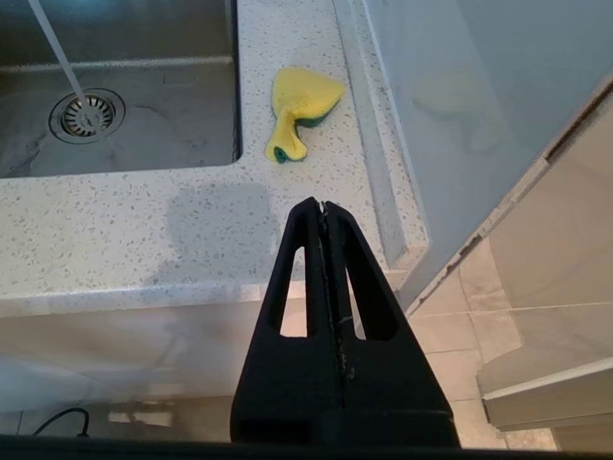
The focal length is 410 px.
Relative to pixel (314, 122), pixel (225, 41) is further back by 0.29 meters.
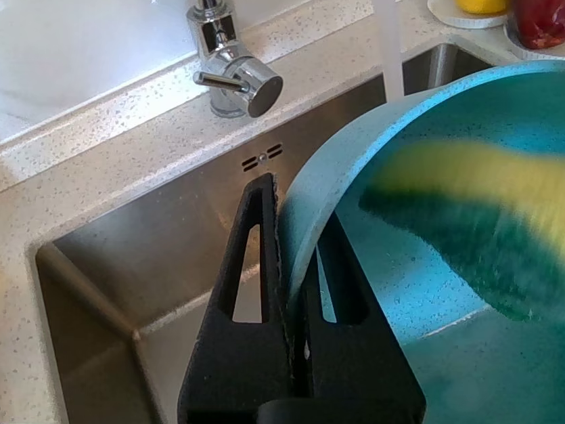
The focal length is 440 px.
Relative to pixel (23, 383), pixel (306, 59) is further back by 0.20 meters.
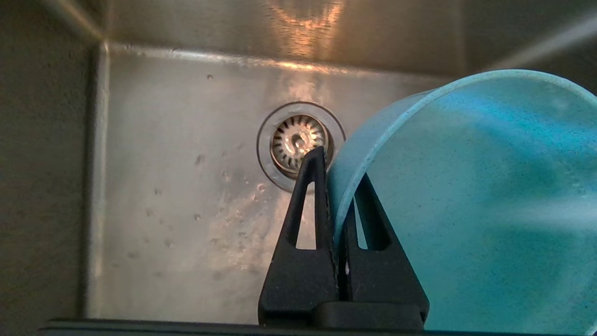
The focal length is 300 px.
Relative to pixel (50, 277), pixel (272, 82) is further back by 0.12 meters.
